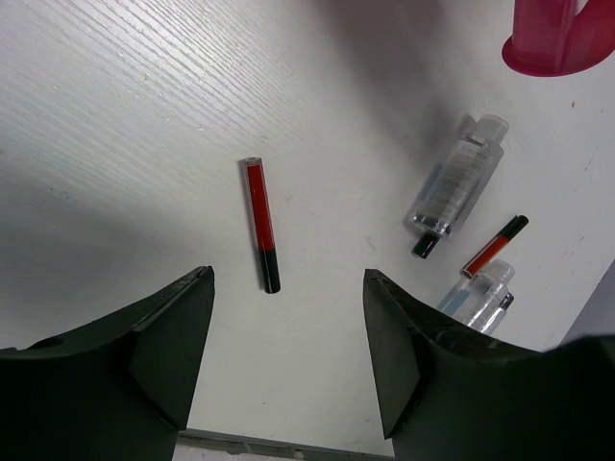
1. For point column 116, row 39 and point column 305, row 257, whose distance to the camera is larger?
I think point column 305, row 257.
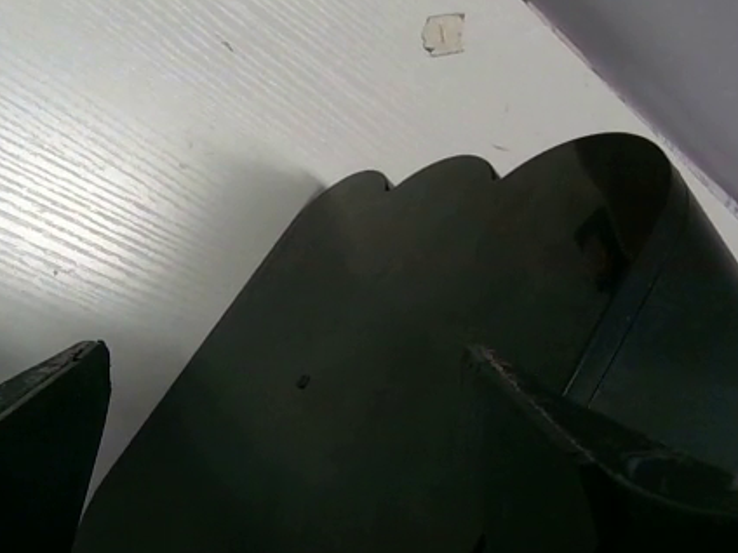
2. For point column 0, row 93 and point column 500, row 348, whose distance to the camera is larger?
I think point column 0, row 93.
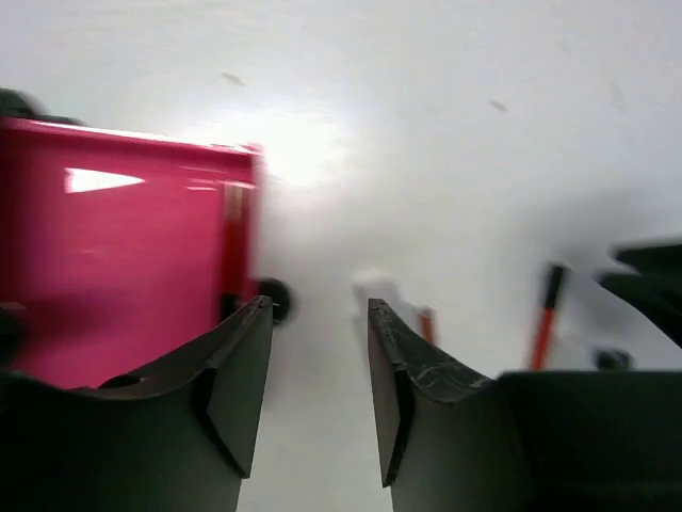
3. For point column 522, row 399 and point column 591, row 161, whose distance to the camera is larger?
I think point column 591, row 161.
